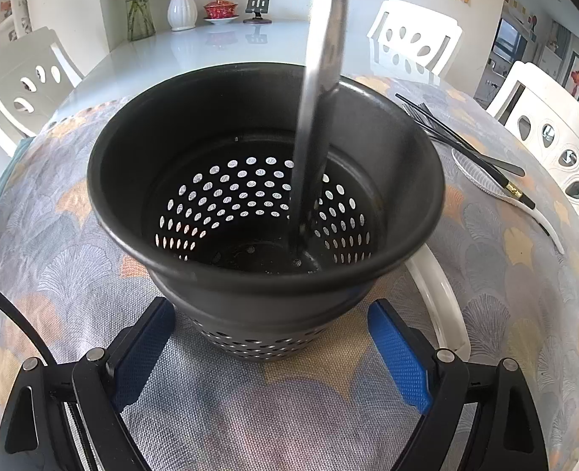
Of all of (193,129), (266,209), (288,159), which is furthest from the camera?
(266,209)

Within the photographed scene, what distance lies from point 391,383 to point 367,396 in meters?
0.013

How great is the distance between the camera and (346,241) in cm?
9.5

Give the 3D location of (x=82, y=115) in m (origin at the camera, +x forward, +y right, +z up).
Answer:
(0.210, -0.240, 0.141)

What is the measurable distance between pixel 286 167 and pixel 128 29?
844mm

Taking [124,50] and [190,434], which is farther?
[124,50]

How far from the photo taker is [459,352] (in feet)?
0.357

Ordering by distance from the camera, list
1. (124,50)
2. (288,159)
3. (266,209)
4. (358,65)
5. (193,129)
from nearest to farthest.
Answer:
(193,129)
(288,159)
(266,209)
(358,65)
(124,50)

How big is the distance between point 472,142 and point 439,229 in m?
0.187

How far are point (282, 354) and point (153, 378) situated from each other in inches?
2.30

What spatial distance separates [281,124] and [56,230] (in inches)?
6.44

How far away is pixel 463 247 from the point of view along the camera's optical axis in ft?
0.493

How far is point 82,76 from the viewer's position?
16.74 inches

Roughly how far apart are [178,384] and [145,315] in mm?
34

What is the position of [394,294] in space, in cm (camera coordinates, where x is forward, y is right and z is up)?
(12.8, 5.6, -3.1)

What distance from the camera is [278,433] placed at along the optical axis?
0.278ft

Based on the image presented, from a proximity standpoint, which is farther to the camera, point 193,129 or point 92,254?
point 92,254

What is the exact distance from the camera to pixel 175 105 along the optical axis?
63 millimetres

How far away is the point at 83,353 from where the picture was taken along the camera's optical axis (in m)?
0.088

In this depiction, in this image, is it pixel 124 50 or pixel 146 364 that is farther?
pixel 124 50

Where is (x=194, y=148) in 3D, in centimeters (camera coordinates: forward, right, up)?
(7.8, -3.1, 2.8)

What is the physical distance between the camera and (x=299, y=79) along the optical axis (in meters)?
0.072

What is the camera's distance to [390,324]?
92 millimetres
